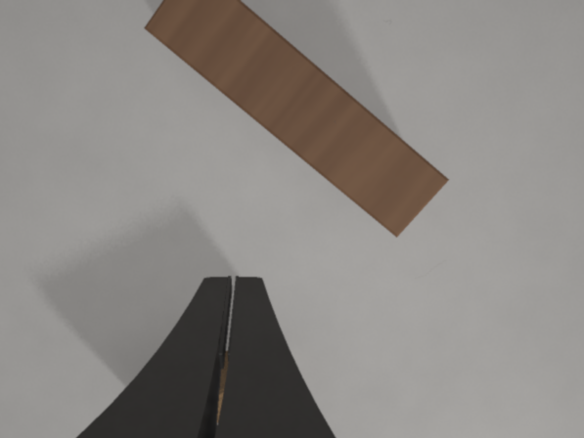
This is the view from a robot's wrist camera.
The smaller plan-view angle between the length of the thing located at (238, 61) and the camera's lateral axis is 40°.
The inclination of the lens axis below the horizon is 79°.
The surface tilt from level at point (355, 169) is 0°.
